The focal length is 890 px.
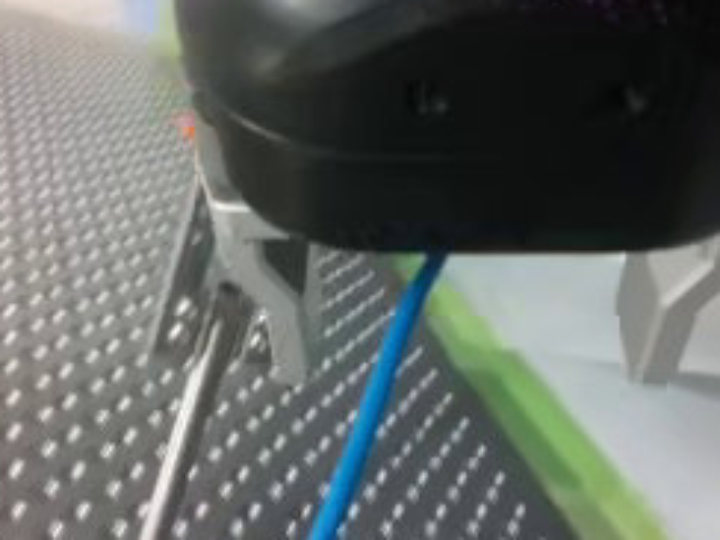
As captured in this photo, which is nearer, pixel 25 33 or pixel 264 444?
pixel 264 444

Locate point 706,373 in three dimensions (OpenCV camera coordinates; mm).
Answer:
(232, 69, 588)

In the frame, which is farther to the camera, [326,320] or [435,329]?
[435,329]

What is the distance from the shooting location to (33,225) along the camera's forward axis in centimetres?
46.1

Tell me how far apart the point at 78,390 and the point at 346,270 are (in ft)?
0.68

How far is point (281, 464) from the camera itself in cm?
35.6

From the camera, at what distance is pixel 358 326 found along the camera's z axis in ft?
1.57

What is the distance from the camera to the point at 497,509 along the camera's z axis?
37.4 cm

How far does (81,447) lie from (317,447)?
94 mm

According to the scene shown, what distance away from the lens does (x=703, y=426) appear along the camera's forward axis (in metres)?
0.52

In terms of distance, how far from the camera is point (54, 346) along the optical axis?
381 millimetres

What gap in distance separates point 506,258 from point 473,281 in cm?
7.8

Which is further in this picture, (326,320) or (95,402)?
(326,320)

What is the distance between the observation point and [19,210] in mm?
470

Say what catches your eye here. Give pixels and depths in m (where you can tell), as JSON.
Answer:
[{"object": "blue cable", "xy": [358, 447]}, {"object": "thin upright post", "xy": [181, 455], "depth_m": 0.231}]

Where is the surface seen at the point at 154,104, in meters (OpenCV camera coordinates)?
(-0.151, -0.121, 0.680)

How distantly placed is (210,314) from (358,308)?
290 millimetres

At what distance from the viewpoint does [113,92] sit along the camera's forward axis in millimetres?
672
